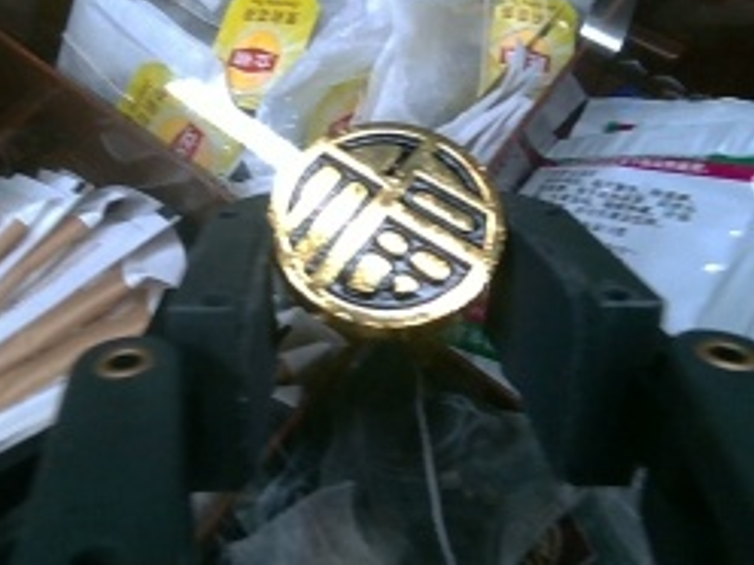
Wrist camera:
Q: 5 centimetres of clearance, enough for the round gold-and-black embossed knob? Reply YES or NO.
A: YES.
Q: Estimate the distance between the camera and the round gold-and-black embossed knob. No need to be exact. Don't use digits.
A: Nine centimetres.
